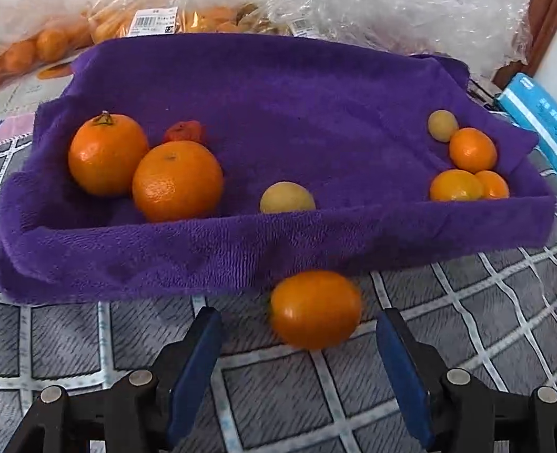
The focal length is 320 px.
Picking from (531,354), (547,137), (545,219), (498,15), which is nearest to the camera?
(531,354)

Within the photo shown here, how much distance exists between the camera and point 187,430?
0.229ft

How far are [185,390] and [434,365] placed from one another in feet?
0.223

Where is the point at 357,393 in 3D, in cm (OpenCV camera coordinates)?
(3.1, 6.8, 11.5)

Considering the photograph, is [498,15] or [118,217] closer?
[118,217]

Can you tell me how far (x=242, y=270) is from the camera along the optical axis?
4.87 inches

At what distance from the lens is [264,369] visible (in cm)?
11.8

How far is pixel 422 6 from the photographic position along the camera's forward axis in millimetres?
262

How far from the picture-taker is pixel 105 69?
0.189 meters

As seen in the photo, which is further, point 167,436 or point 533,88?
point 533,88

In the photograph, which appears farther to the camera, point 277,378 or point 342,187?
point 342,187

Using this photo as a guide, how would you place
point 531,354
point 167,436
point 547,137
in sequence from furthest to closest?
1. point 547,137
2. point 531,354
3. point 167,436

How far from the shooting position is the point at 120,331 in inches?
4.53

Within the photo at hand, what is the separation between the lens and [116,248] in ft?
0.338

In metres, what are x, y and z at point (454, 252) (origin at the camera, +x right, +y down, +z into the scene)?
(0.100, 0.015, 0.165)

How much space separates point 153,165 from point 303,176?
0.088m

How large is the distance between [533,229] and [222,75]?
26.5 centimetres

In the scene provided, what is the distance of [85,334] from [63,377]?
0.84 inches

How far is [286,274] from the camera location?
5.18 inches

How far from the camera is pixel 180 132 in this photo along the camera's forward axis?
16.1cm

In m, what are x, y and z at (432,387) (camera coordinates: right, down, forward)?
(0.038, 0.041, 0.068)

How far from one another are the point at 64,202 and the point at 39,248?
0.106 ft

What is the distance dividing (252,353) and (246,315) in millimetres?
16
